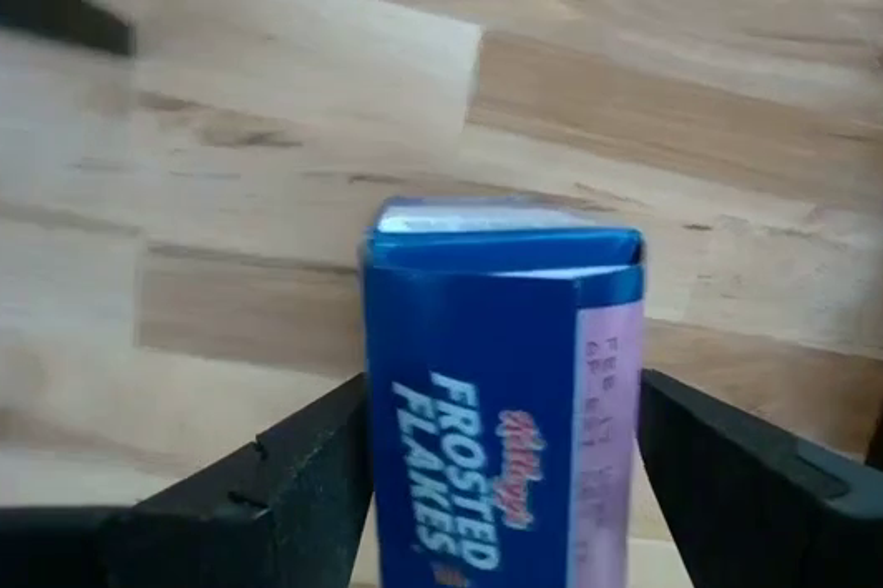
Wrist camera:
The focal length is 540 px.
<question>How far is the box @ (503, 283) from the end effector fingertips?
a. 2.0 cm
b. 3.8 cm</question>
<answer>b.</answer>
